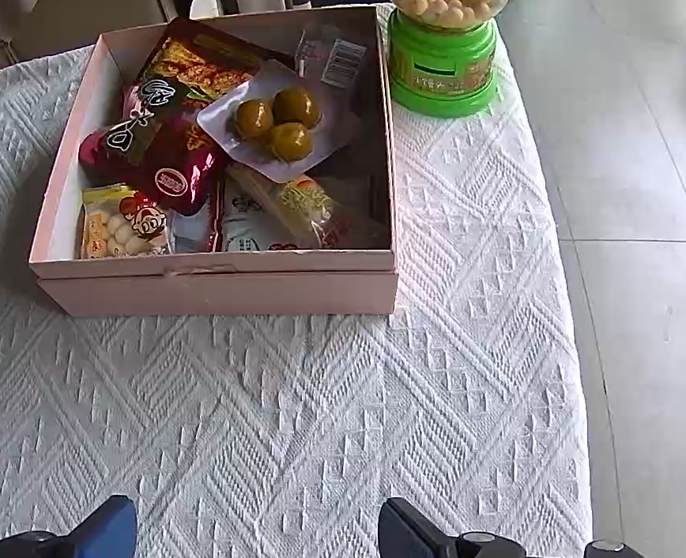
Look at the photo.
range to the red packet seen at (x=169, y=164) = 34.5 cm.
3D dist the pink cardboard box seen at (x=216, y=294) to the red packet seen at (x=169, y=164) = 9.1 cm.
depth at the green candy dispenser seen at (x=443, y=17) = 34.2 cm.
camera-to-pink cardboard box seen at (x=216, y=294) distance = 31.9 cm.
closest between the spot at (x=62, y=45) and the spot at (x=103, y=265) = The spot at (x=103, y=265).
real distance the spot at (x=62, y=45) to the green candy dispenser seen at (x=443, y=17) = 59.8 cm.
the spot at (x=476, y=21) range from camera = 34.2 cm.
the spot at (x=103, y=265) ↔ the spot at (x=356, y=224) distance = 14.4 cm.
